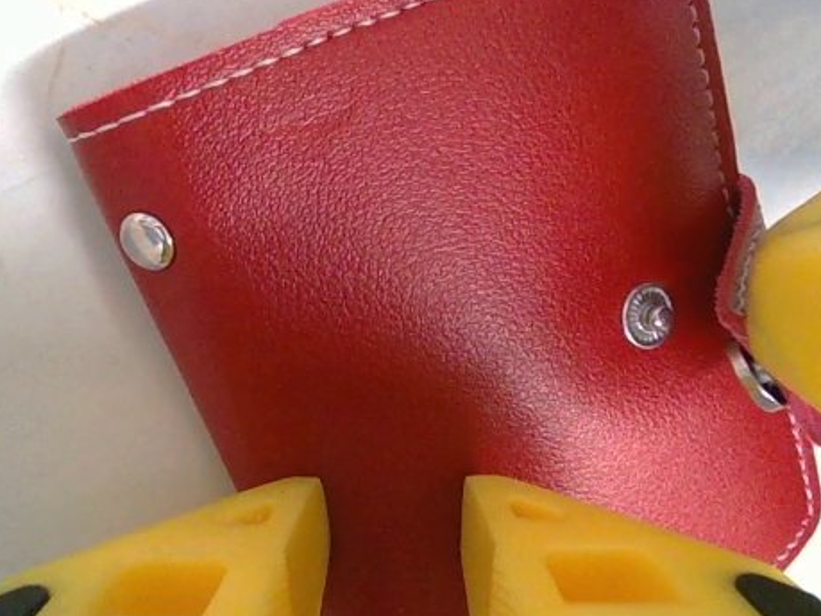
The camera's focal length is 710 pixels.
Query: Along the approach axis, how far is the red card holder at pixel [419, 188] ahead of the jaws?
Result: Still 0.9 cm.
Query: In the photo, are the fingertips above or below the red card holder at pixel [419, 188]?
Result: The fingertips appear below the red card holder at pixel [419, 188] in the photo.
